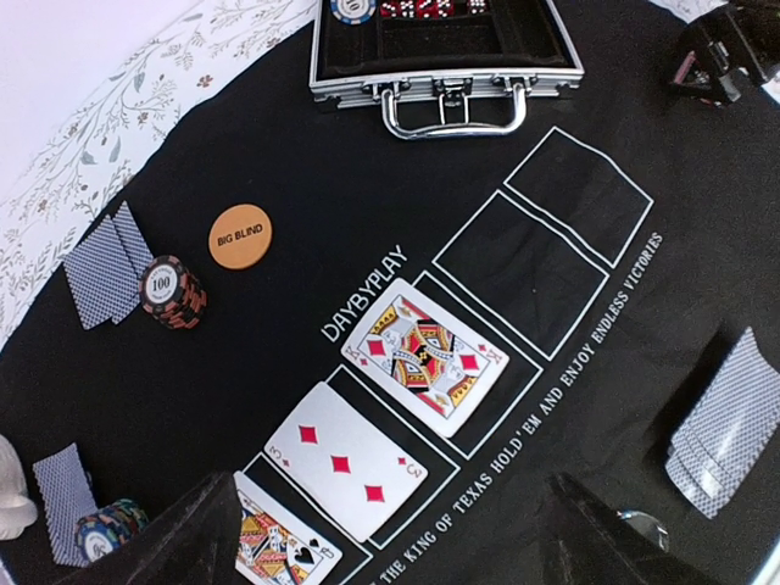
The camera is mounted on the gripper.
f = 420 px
[request] Given the gripper's current pointing direction, how far ahead of the fingertips is the orange disc?
[reply] about 20.0 cm
[request] Is the orange disc found on the right side of the jaws from the camera's view? True or false?
[reply] false
